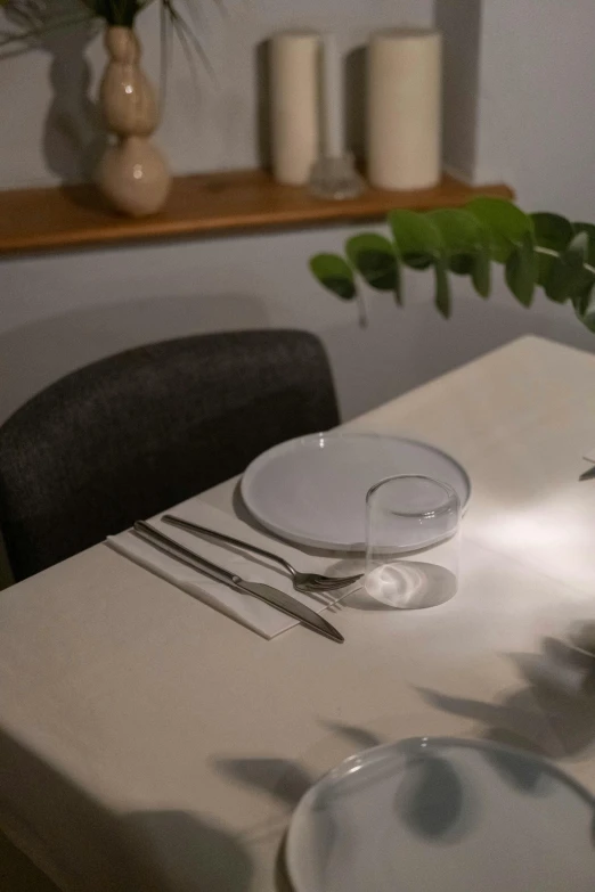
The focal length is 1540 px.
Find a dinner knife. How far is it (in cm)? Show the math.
Location: (236, 580)
Opposite edges: (133, 528), (343, 639)
Span in the image = sqrt((343 - 133)**2 + (639 - 528)**2) = 238 px
Physical span ~ 18.7 cm
Depth = focal length * physical span / span in the image = 1540 * 18.7 / 238 = 121.0 cm
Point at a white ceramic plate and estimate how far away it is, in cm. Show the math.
Location: (335, 483)
Opposite edges: (244, 501), (454, 460)
Span in the image = sqrt((454 - 244)**2 + (501 - 460)**2) = 214 px
Physical span ~ 19.0 cm
Depth = focal length * physical span / span in the image = 1540 * 19.0 / 214 = 136.7 cm
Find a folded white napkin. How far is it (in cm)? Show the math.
Location: (235, 564)
Opposite edges: (109, 537), (344, 596)
Span in the image = sqrt((344 - 109)**2 + (596 - 537)**2) = 242 px
Physical span ~ 19.5 cm
Depth = focal length * physical span / span in the image = 1540 * 19.5 / 242 = 124.1 cm
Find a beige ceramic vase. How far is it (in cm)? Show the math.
Location: (131, 130)
Opposite edges: (120, 27), (138, 214)
Span in the image = sqrt((138 - 120)**2 + (214 - 27)**2) = 188 px
Physical span ~ 22.7 cm
Depth = focal length * physical span / span in the image = 1540 * 22.7 / 188 = 185.9 cm
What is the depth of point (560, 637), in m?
1.162
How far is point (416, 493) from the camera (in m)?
1.260
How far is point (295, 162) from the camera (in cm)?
205.0
